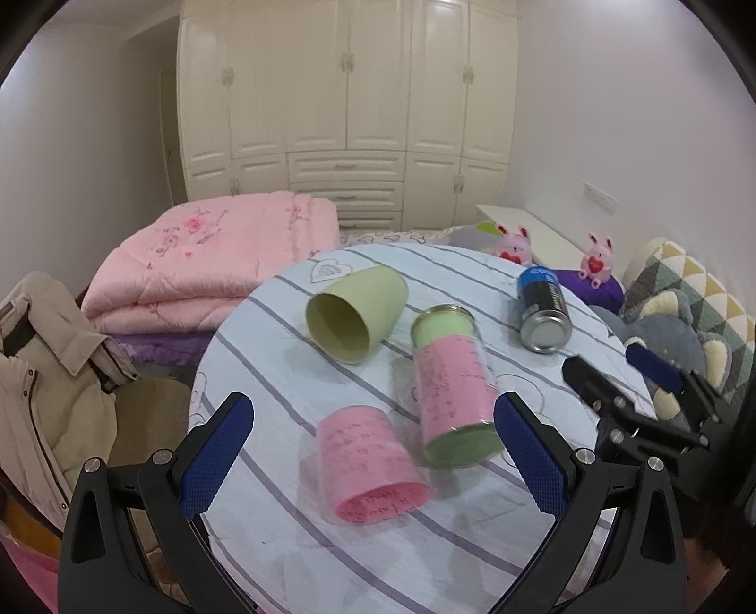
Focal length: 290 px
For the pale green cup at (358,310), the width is 7.2 cm.
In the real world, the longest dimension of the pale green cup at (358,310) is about 11.5 cm.
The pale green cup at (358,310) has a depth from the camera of 25.2 cm.
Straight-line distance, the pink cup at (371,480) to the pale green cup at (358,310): 14.7 cm.
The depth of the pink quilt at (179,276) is 71.2 cm.
